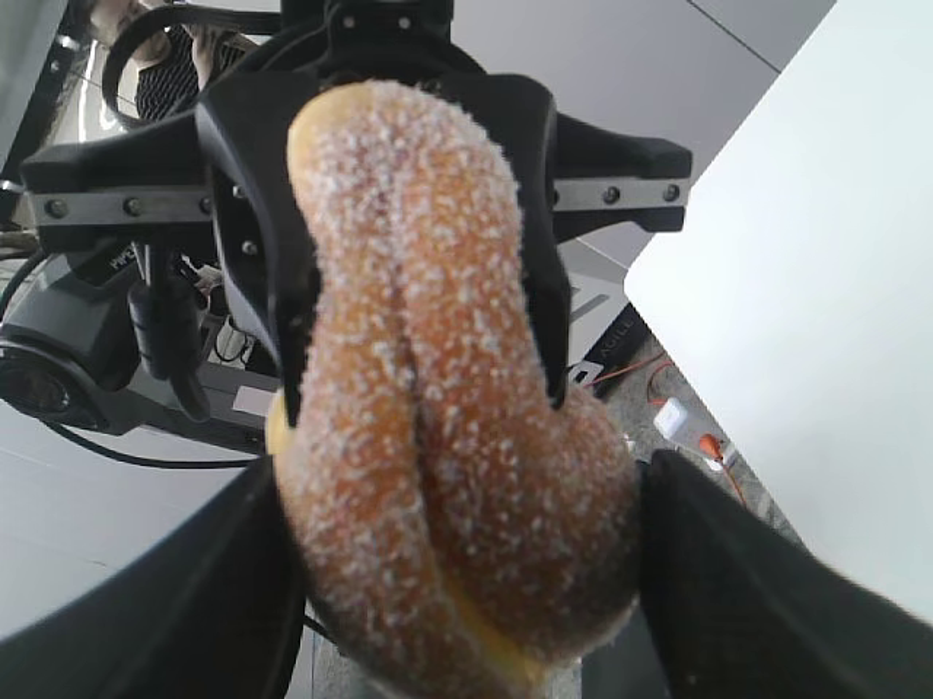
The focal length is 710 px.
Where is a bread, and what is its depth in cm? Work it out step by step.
Pixel: (438, 436)
Opposite edges: (273, 461), (537, 349)
Apparent size = sqrt((537 - 273)^2 + (461 - 349)^2) = 287 px
Physical size ≈ 3.6 cm
Depth = focal length * physical size / apparent size = 710 * 3.6 / 287 = 8.9 cm
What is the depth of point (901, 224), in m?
0.502
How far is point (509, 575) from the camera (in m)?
0.086
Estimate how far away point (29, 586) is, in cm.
233.2
